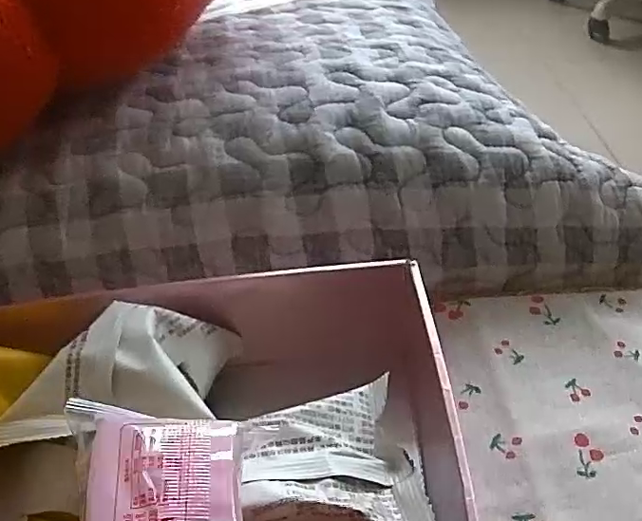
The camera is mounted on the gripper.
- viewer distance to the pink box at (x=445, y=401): 21 cm
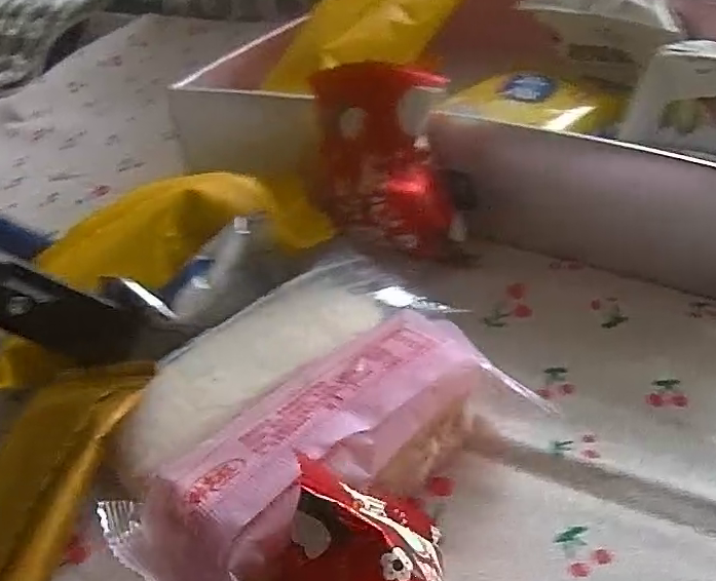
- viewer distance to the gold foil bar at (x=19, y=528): 17 cm
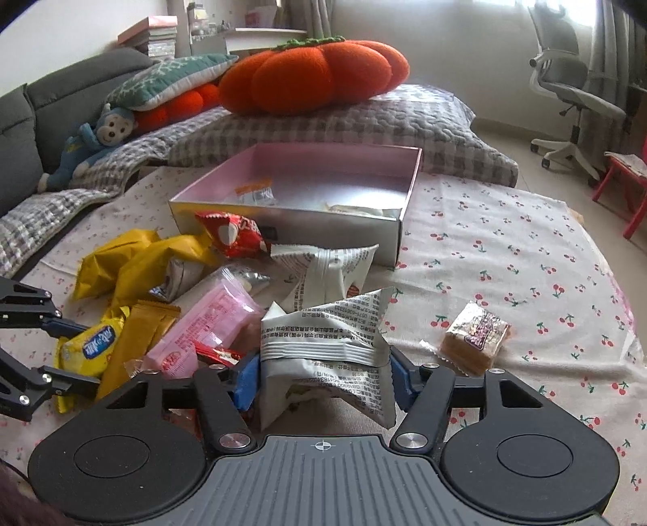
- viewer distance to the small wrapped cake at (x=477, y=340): 16 cm
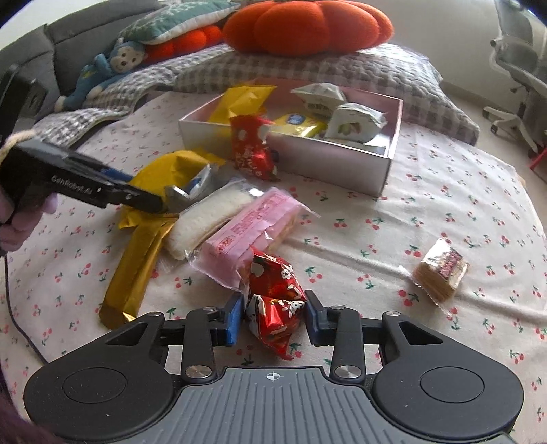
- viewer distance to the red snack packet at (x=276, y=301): 12 cm
